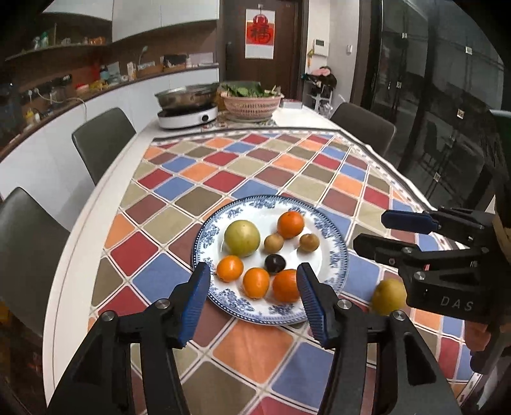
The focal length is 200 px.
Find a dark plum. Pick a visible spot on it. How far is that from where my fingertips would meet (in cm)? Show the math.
Where the fingertips would meet: at (253, 268), depth ≈ 13.1 cm
Dark plum: at (275, 263), depth ≈ 23.5 cm
Forward = object depth − fingertip depth = 23.5 − 13.1 = 10.4 cm
Right of the fingertips ≈ 2.7 cm
Down from the fingertips ≈ 2.2 cm
Straight-line distance = √(forward² + right² + down²) = √(10.4² + 2.7² + 2.2²) = 11.0 cm
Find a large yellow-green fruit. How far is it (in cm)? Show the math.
Pixel: (241, 238)
Opposite edges: (233, 221), (251, 254)
Size in pixels = √((251 − 233)² + (254 − 221)²) = 38 px
True size ≈ 4.7 cm
Distance from the camera = focal length × true size / size in pixels = 200 × 4.7 / 38 = 24.7 cm
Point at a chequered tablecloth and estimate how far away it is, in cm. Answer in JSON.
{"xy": [248, 351], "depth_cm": 17.8}
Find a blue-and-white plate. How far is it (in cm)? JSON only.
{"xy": [332, 230], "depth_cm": 29.0}
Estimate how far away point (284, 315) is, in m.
0.199
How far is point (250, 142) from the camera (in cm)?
55.1
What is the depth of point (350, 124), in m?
0.733
